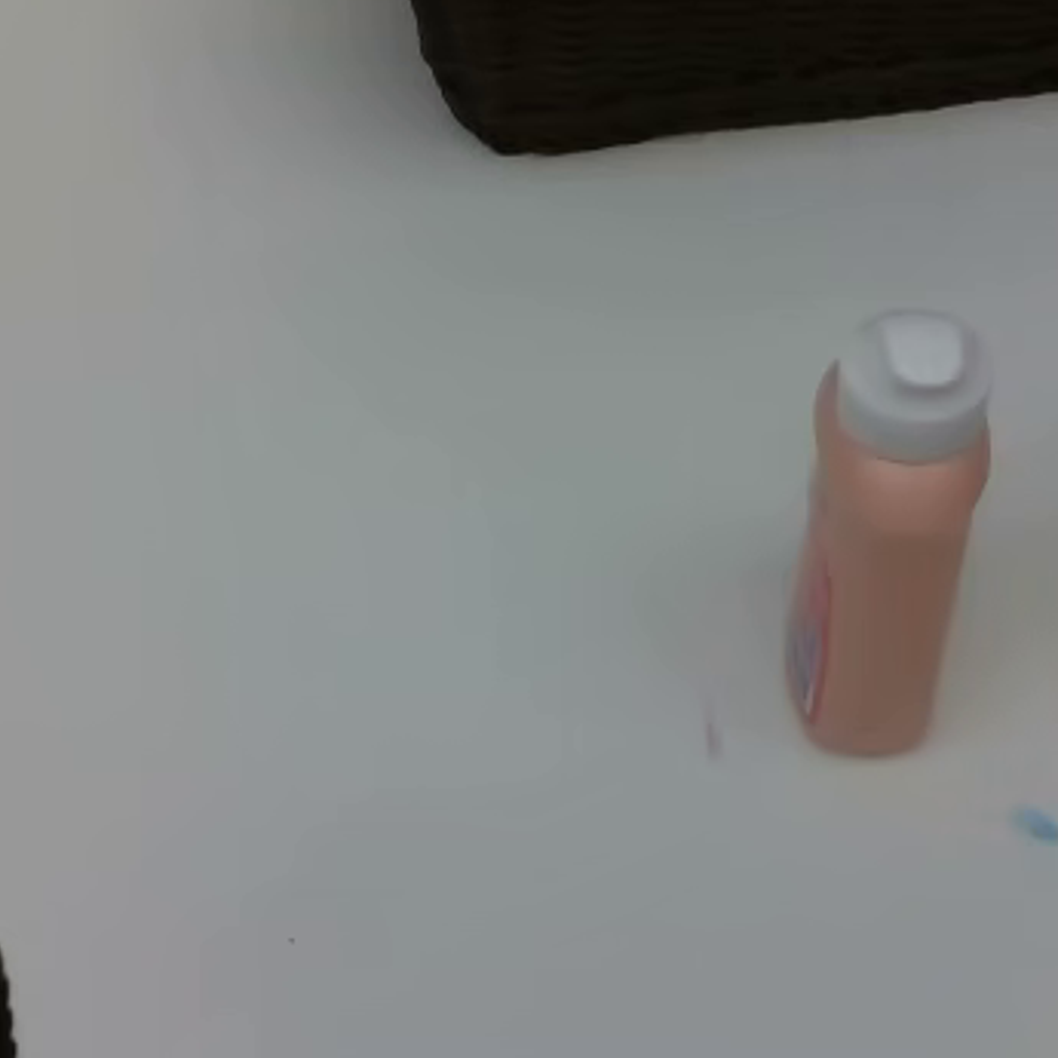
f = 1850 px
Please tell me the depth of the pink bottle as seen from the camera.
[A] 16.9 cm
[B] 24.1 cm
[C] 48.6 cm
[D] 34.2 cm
D
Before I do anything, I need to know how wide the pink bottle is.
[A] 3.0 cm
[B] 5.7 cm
A
